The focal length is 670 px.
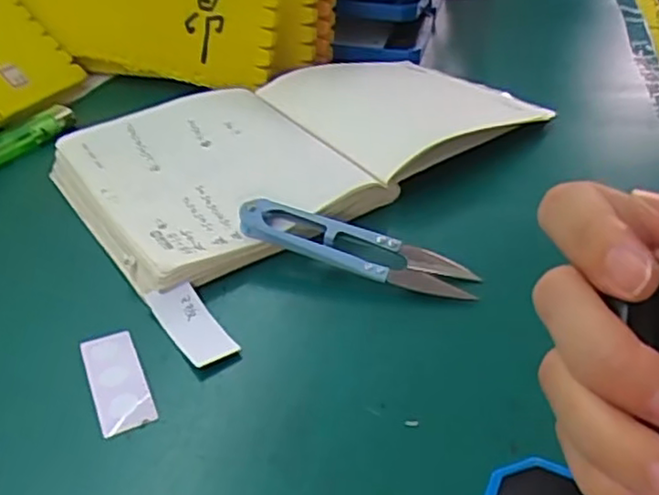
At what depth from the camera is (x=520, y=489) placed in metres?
0.195

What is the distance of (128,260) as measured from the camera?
0.278 m

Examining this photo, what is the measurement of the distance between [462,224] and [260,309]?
0.350ft

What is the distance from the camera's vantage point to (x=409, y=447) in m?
0.218

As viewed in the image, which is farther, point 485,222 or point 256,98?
point 256,98

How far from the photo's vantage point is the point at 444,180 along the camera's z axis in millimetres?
335

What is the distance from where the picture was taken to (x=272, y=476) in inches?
8.26

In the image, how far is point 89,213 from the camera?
31.3 cm

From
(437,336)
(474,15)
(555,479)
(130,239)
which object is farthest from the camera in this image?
(474,15)

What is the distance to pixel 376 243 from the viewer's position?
0.284m

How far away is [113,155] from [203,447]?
0.173m

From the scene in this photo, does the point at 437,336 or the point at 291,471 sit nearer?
the point at 291,471

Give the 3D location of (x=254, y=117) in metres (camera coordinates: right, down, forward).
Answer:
(-0.041, -0.071, 0.363)

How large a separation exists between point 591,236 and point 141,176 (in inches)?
8.88

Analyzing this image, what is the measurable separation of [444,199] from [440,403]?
0.126 meters

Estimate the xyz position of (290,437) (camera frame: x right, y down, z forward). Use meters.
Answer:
(-0.013, 0.063, 0.221)

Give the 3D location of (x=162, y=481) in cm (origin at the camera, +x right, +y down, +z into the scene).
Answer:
(-5.2, 7.3, 20.7)

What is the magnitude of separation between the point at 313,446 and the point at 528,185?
0.183 m

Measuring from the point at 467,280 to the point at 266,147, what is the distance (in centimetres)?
12.9

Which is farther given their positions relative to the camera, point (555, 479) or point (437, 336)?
point (437, 336)

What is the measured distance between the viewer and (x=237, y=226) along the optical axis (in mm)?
291

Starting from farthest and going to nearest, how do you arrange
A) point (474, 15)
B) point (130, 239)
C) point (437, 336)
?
point (474, 15) → point (130, 239) → point (437, 336)

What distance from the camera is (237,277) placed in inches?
11.19
